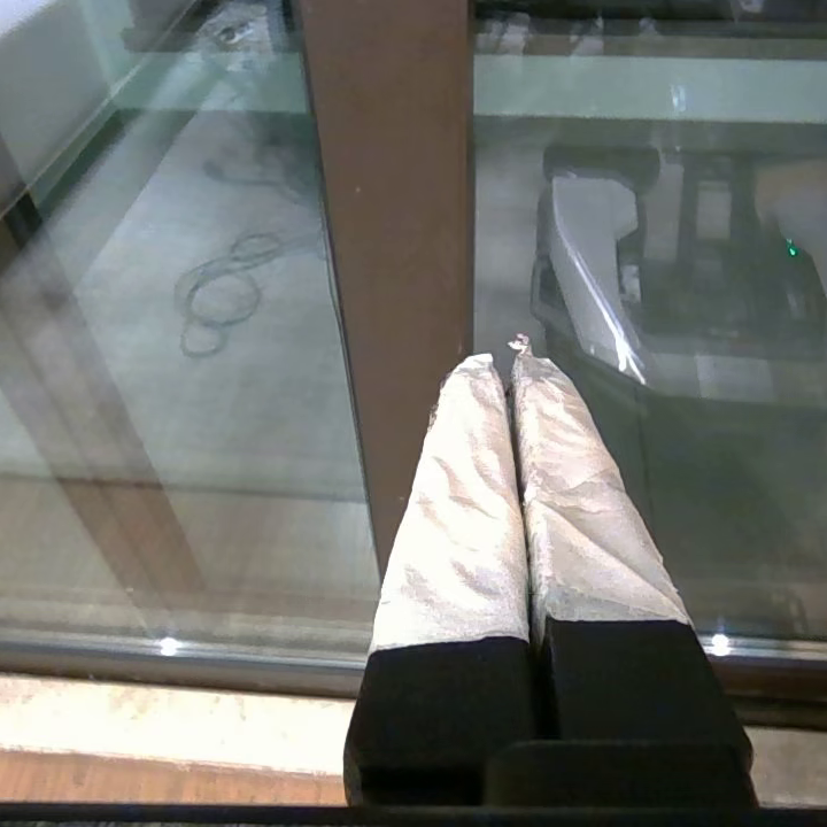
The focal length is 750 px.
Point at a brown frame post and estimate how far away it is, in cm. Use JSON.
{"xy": [387, 49], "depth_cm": 38.4}
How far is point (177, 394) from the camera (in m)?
0.675
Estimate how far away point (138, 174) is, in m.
0.508
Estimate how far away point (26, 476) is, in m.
0.794
